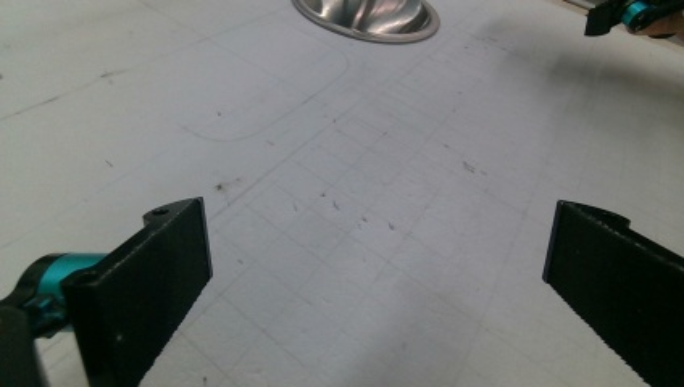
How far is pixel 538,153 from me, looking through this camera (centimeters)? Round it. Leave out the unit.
24
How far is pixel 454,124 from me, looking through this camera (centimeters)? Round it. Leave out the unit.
24
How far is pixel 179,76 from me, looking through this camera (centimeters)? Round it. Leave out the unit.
23
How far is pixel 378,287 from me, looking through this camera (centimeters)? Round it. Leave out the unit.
15
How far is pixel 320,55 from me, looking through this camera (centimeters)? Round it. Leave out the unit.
27
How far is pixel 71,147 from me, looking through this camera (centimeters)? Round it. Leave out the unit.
18
